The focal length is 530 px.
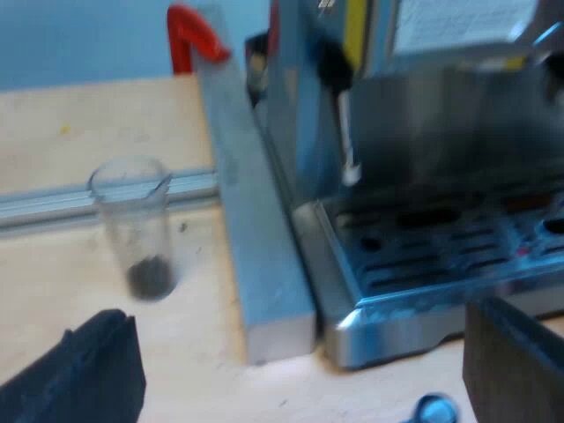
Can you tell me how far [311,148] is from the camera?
1.369ft

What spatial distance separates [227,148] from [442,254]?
22.6 centimetres

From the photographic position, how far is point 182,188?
0.51 m

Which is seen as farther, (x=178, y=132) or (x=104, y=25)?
(x=104, y=25)

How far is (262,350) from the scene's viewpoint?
0.39 meters

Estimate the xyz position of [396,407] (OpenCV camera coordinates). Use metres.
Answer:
(0.075, 0.128, 0.378)

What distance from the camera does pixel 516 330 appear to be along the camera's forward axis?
0.10m

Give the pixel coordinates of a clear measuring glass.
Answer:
(134, 227)

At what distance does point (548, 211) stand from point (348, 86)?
203 millimetres

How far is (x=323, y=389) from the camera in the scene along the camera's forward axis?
15.21 inches

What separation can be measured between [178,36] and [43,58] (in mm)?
605

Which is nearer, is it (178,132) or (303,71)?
(303,71)

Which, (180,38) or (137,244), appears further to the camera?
(180,38)

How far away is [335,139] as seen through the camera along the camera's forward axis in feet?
1.37

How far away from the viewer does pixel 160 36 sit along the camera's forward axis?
1166 mm

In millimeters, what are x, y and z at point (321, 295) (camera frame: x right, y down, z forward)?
(23, 51, 385)

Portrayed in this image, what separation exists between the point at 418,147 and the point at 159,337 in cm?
25.9

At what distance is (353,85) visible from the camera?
1.267ft
